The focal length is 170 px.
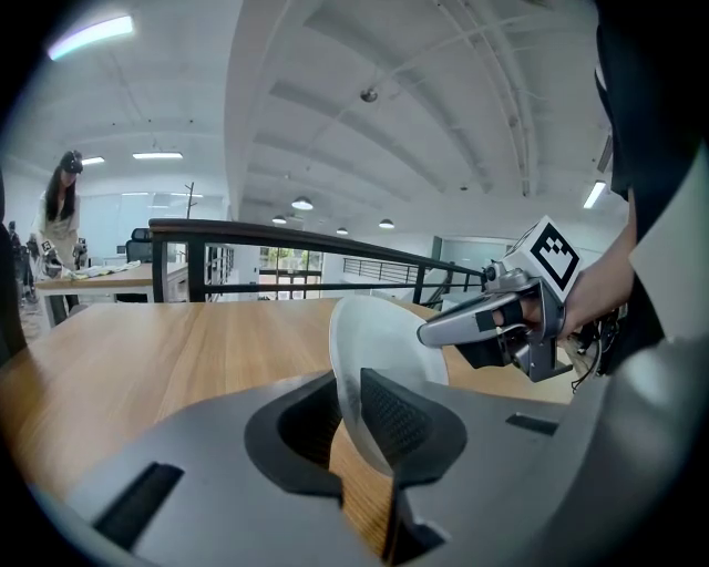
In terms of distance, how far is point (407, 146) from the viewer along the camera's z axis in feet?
10.995

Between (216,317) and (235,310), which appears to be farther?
(235,310)

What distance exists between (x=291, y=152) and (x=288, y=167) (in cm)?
89.9

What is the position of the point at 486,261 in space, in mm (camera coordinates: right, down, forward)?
(4892, -879, 5186)

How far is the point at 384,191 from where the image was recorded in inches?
217.83

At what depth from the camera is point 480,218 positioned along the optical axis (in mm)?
4741

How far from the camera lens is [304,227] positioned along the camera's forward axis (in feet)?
24.030

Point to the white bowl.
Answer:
(381, 342)

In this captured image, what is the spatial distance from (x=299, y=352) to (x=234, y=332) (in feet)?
0.514

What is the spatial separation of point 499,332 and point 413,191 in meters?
6.677

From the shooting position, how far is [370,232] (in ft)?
25.316

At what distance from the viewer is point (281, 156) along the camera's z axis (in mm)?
3770

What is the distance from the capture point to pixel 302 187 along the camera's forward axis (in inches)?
215.70

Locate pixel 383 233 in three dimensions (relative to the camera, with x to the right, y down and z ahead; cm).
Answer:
(135.8, -239.7, 734.4)

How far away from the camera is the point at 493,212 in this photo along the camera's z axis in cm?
436.7

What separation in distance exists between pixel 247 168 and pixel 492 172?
7254 mm

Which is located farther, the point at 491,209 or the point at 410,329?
the point at 491,209

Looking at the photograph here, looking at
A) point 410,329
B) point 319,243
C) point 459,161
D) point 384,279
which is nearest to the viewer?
point 410,329
